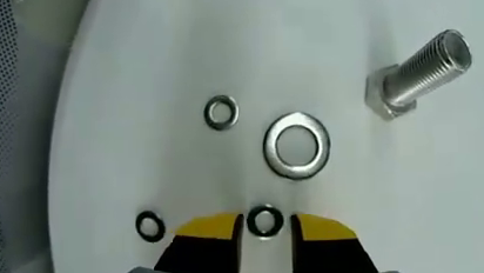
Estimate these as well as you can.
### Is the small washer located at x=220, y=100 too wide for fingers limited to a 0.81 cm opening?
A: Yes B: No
A

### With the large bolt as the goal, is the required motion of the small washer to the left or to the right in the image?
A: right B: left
A

